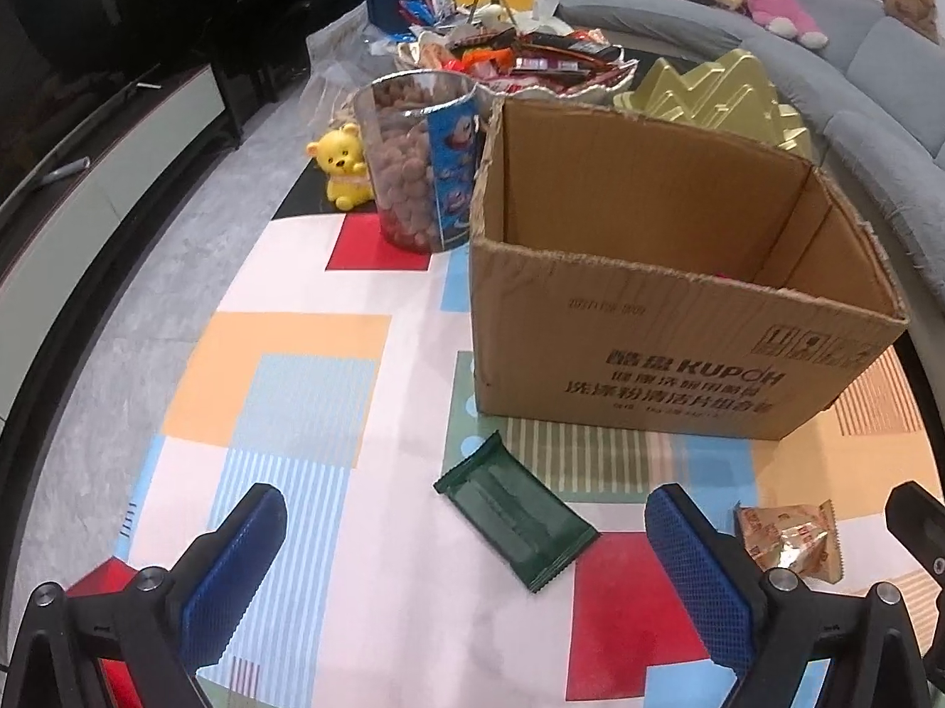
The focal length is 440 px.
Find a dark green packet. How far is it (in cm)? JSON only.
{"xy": [540, 536], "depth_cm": 23.8}
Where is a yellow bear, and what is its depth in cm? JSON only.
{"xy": [338, 151], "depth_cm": 38.1}
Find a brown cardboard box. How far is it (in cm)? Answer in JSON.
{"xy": [662, 276], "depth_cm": 15.4}
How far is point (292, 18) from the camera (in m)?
1.321
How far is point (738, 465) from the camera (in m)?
0.258
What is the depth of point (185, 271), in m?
1.027
